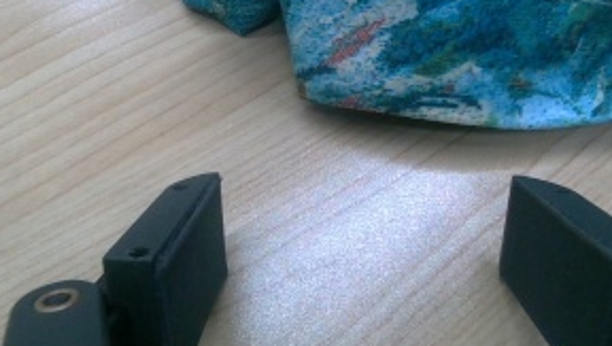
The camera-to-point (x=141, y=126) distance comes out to 131 mm.
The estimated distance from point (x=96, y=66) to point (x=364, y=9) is 84 mm.
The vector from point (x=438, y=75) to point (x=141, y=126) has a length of 82 mm.
